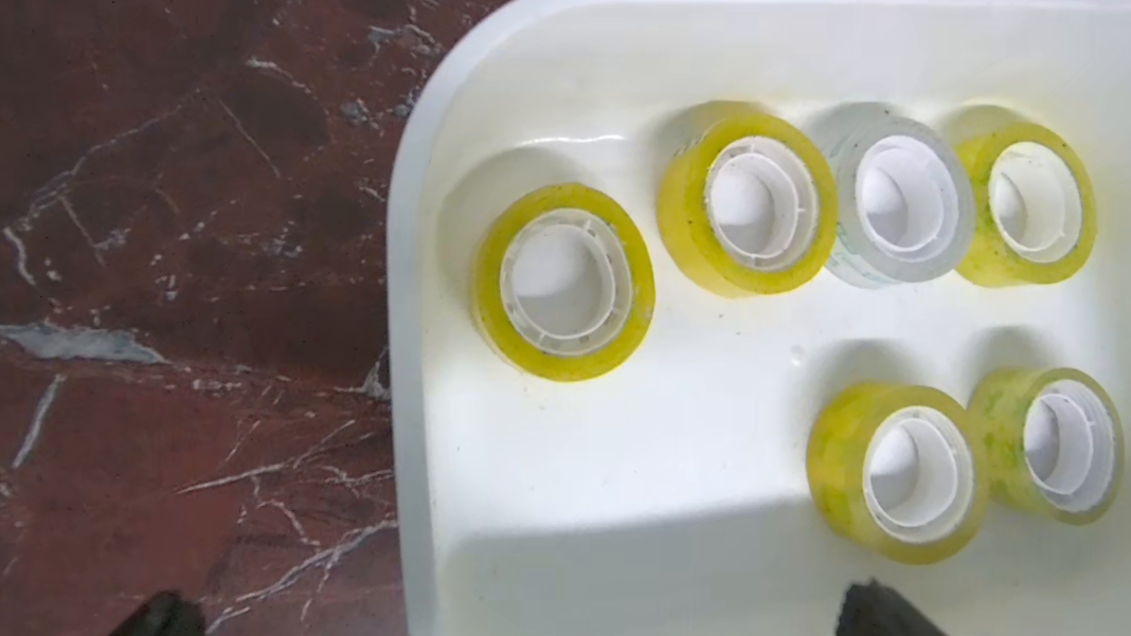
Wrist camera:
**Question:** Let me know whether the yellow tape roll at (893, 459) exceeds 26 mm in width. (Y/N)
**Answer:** Y

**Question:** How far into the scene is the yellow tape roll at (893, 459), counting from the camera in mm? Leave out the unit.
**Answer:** 214

